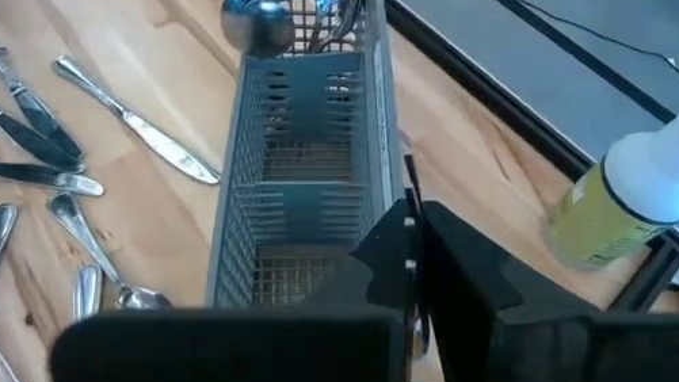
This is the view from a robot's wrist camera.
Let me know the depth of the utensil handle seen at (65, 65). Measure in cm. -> Roughly 44.9 cm.
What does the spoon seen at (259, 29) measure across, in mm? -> Approximately 51 mm.
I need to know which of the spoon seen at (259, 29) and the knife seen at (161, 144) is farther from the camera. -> The knife, it's more distant.
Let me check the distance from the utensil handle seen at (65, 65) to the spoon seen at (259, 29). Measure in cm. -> I get 28.9 cm.
